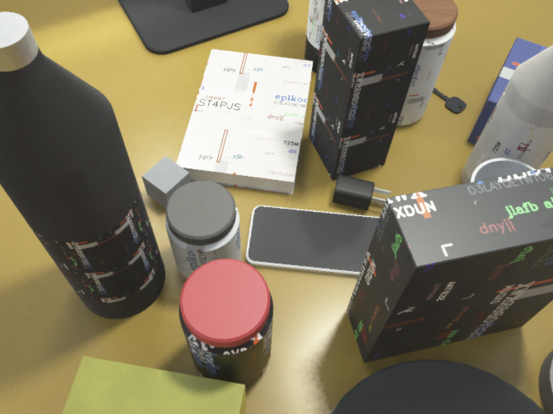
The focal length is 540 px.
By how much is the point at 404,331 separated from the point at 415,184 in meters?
0.223

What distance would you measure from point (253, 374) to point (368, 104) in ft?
0.907

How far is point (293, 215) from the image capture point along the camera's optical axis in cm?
58.7

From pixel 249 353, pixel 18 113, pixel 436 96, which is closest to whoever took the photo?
pixel 18 113

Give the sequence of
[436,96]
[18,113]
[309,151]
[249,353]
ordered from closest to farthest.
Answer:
[18,113] → [249,353] → [309,151] → [436,96]

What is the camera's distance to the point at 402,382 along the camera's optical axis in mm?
483

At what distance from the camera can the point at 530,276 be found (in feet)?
1.335

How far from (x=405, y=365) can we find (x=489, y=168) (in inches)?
8.51

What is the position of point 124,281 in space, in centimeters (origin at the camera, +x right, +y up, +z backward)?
(-13.2, -6.5, -46.8)

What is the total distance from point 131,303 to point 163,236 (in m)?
0.095

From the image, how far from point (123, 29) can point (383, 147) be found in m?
0.411

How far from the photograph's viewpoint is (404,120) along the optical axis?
2.157 feet

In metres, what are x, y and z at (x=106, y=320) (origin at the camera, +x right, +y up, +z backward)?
(-0.166, -0.111, -0.525)

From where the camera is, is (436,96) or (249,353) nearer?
(249,353)

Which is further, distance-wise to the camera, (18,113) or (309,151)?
(309,151)

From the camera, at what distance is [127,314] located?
20.49 inches

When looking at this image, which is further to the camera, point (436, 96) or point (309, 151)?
point (436, 96)

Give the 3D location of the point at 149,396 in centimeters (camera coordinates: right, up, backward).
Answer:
(-9.9, -14.8, -42.1)

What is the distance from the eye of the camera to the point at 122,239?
1.384 ft

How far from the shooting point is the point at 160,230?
22.89 inches

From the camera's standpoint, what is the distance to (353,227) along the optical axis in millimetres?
580

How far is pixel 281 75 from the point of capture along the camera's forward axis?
68.1 centimetres

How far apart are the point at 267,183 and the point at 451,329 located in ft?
0.811
